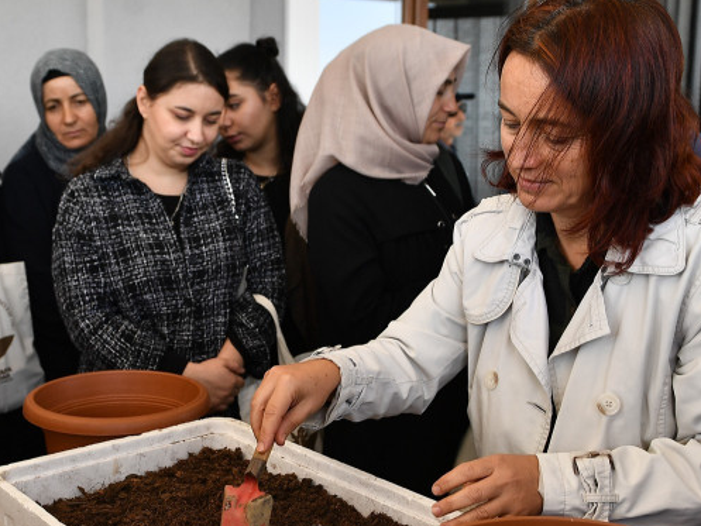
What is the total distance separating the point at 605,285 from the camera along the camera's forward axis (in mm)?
1223

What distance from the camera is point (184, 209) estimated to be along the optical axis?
2.10 meters

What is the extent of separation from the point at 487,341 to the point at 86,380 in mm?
667

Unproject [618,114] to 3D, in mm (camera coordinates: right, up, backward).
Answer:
(311, 173, -1146)

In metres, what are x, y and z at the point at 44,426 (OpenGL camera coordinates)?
(-0.46, -0.25, -1.36)

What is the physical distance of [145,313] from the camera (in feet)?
6.60

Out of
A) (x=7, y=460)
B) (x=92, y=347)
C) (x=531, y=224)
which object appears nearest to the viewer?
(x=531, y=224)

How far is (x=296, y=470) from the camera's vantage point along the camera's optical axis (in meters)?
1.28

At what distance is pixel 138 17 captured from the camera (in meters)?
3.44

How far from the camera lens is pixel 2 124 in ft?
10.6

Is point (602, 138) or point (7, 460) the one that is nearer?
point (602, 138)

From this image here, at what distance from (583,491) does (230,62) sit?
1.93 meters

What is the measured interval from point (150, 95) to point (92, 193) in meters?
0.27

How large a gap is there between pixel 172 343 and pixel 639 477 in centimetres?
118

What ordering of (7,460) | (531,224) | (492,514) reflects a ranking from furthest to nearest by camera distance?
(7,460) → (531,224) → (492,514)

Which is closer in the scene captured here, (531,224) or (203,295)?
(531,224)

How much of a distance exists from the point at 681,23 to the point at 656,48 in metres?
4.91

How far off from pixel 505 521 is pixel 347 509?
286 mm

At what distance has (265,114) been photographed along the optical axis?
8.85 ft

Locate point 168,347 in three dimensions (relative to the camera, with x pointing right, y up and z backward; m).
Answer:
(-0.40, -0.18, -1.98)

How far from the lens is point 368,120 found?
216cm

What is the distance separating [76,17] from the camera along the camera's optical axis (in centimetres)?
339

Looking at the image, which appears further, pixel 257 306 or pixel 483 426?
pixel 257 306
